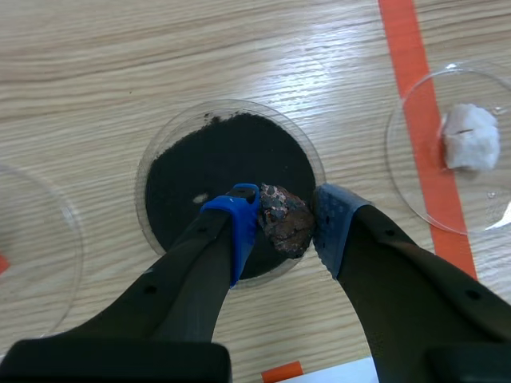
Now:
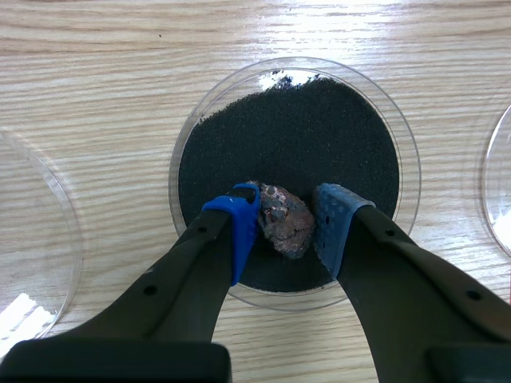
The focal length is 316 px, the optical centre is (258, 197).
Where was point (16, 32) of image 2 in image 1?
[33, 102]
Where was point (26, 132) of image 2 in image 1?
[40, 169]
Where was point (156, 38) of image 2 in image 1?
[128, 94]
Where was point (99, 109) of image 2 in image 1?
[91, 147]
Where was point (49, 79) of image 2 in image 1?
[55, 130]
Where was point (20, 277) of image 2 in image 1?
[35, 280]
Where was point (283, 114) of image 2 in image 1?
[225, 134]
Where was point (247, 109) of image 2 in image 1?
[198, 134]
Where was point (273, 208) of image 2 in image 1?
moved
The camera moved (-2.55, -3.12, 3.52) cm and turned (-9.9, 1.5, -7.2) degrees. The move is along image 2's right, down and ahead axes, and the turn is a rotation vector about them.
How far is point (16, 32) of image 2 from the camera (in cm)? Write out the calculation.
Same point in image 1: (33, 102)
Lens distortion: small
With the camera's turn undone = (33, 102) rotated by (9.9, -1.5, 7.2) degrees = (20, 4)
Parallax in y = 4 − 32 = -28 px
Pixels from centre = 4 − 197 = -193 px
Depth = (focal length × move down − pixels from centre × move ahead) / parallax = (316 × (-3.12) − (-193) × 3.52) / (-28) = (-985.92 − (-679.36)) / (-28) = -306.56 / (-28) = 10.9 cm
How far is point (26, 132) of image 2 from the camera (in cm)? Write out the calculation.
Same point in image 1: (40, 169)
Lens distortion: small
With the camera's turn undone = (40, 169) rotated by (9.9, -1.5, 7.2) degrees = (28, 82)
Parallax in y = 82 − 132 = -50 px
Pixels from centre = 82 − 197 = -115 px
Depth = (focal length × move down − pixels from centre × move ahead) / parallax = (316 × (-3.12) − (-115) × 3.52) / (-50) = (-985.92 − (-404.8)) / (-50) = -581.12 / (-50) = 11.6 cm
